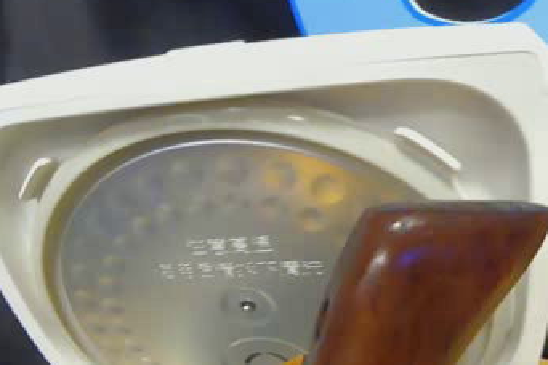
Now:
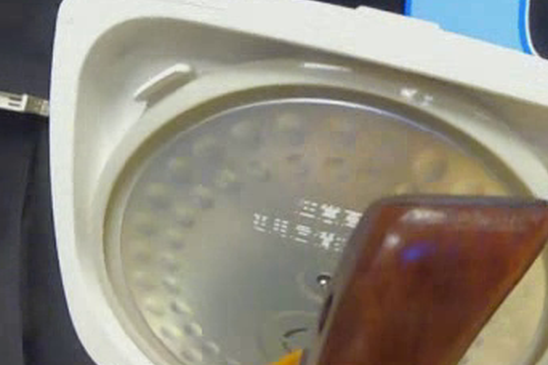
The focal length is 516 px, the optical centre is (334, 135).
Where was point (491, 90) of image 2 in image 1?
[305, 87]
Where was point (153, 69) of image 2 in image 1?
[27, 169]
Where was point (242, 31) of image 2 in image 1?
[73, 114]
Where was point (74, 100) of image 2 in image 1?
out of view
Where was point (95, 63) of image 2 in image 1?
out of view
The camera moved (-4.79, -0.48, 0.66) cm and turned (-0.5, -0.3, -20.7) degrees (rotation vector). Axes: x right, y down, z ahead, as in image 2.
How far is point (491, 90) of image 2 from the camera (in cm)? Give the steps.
Match in image 1: (305, 87)
Lens distortion: too large to triangulate
Depth ≈ 14.4 cm
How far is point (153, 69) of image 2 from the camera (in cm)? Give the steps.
Match in image 1: (27, 169)
Lens distortion: too large to triangulate
Depth ≈ 16.0 cm
